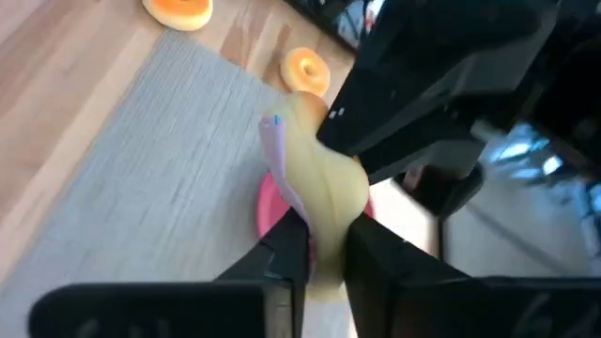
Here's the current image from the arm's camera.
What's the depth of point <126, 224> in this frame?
Somewhere near 11.0 inches.
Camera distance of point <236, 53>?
It's about 16.4 inches away.
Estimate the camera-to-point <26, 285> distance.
9.1 inches, roughly.
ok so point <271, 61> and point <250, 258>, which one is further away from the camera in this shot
My answer is point <271, 61>.
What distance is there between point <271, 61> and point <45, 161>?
11.9 inches
